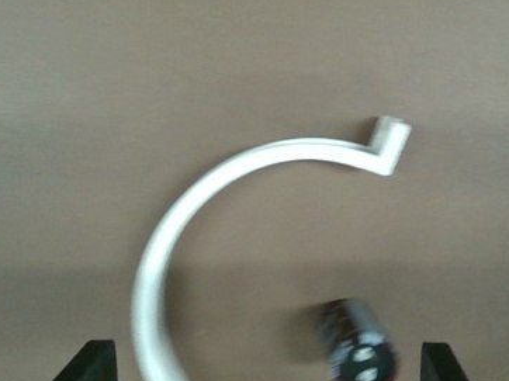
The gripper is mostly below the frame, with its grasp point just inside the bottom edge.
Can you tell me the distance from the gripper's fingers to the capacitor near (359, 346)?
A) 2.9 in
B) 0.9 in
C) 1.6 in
A
